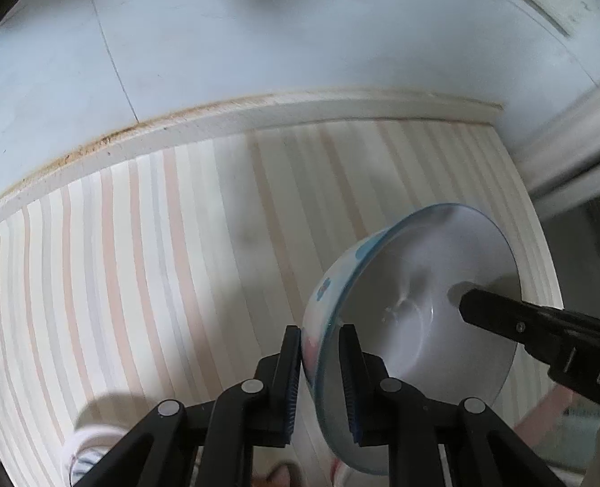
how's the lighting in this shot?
it's fairly dim and soft, with some shadows falling across the scene.
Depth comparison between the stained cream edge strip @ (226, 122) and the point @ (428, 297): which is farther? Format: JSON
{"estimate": "stained cream edge strip"}
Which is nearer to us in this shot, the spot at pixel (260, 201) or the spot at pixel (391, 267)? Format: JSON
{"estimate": "spot at pixel (391, 267)"}
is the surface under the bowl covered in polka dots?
no, it has stripes
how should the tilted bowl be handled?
grip it gently by the rim and keep it steady so it doesn't slip or get knocked.
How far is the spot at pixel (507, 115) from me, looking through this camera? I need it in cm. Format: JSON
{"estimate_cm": 37.8}
